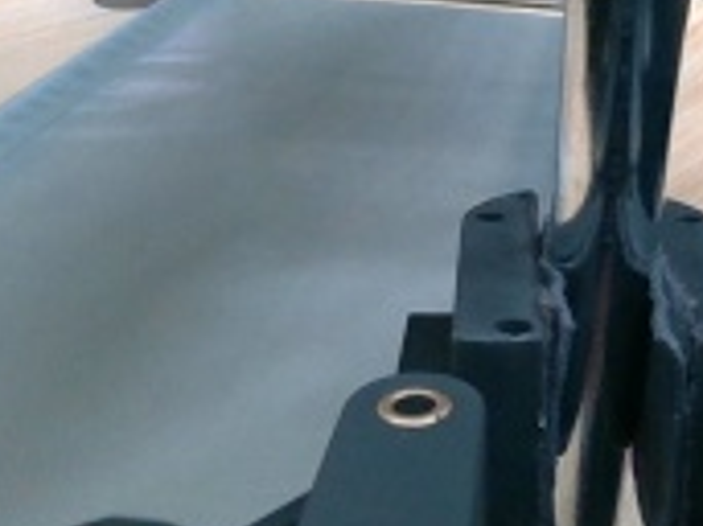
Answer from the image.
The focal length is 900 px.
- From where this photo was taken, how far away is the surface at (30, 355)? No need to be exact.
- 29 cm.
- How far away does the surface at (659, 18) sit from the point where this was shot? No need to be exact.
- 8 cm.
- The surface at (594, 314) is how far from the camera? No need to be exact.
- 9 cm.
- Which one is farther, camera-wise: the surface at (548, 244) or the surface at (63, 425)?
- The surface at (63, 425).
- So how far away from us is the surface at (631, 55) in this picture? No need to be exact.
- 8 cm.
